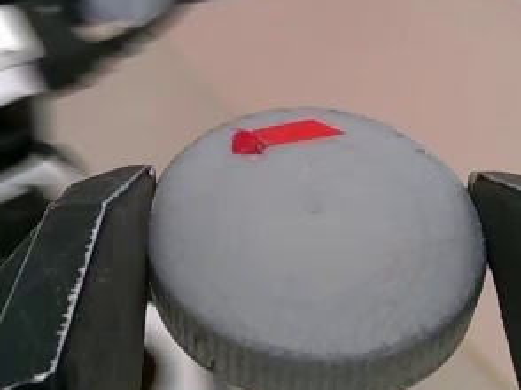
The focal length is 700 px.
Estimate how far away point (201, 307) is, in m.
0.085
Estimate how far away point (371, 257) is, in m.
0.091
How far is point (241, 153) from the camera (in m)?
0.108
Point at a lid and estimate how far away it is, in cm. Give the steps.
Position in the image: (314, 250)
Endpoints: (151, 257), (484, 257)
Apparent size = 484 - 151 = 333 px
True size ≈ 4.5 cm
Depth = focal length × true size / apparent size = 700 × 4.5 / 333 = 9.5 cm
